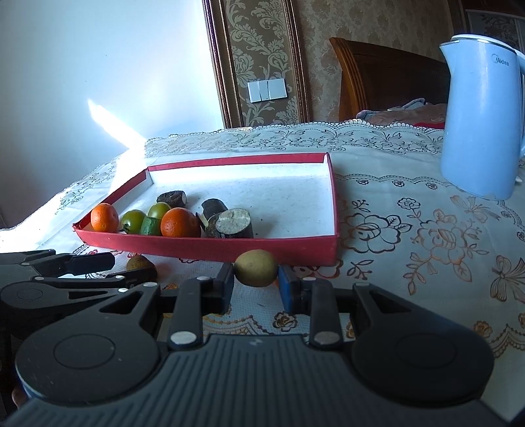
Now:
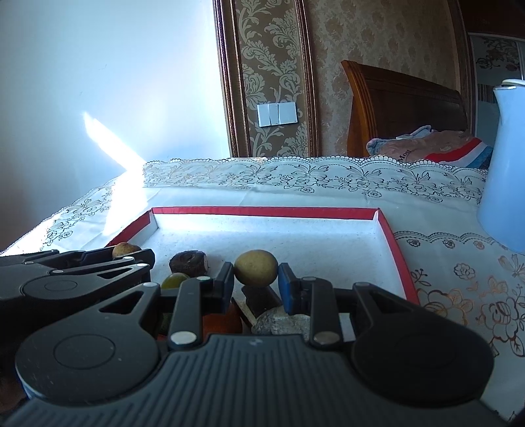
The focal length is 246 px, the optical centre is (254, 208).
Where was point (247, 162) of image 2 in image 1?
[235, 132]
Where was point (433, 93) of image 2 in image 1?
[427, 67]
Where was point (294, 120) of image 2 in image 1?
[284, 95]
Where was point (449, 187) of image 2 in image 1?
[418, 144]
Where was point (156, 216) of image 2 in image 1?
[151, 173]
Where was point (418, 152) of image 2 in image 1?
[404, 120]
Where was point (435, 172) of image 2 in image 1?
[407, 133]
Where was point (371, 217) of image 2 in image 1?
[322, 161]
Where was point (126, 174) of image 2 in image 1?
[129, 151]
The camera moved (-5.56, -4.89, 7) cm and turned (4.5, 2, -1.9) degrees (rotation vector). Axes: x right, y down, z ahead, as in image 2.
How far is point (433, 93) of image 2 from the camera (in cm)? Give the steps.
In image 1: (427, 67)
Lens distortion: too large to triangulate
Depth by eye ≈ 132.6 cm
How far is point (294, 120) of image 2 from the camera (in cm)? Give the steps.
In image 1: (284, 95)
Lens distortion: too large to triangulate
Depth by eye ≈ 96.5 cm
